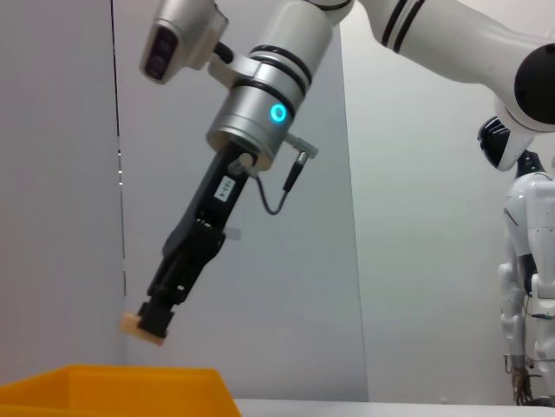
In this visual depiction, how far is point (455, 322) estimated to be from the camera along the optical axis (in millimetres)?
2394

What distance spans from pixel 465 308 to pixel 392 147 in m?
0.81

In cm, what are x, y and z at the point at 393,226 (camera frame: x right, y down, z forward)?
(57.0, 7.4, 247.8)

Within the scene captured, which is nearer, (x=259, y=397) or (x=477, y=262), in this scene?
(x=259, y=397)

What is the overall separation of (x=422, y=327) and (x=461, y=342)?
0.18 m

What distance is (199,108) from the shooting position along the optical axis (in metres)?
0.88

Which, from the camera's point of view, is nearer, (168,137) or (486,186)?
(168,137)

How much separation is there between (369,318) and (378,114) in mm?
969

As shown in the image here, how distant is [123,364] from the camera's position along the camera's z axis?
86.6cm

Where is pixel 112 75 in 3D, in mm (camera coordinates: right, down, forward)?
(-266, -226, 889)

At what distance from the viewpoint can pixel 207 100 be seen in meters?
0.88

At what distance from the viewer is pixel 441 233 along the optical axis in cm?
243.4

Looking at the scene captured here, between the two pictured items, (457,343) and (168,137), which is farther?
(457,343)

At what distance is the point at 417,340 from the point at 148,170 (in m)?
1.88

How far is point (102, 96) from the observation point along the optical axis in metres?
0.85

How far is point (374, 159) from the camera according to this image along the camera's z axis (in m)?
2.52

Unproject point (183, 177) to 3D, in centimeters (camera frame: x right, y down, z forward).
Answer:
(-14.6, -5.5, 87.7)

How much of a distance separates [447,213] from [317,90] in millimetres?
1759

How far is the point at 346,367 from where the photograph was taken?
812mm

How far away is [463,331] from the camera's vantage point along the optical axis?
2384 millimetres

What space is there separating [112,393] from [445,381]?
2149mm
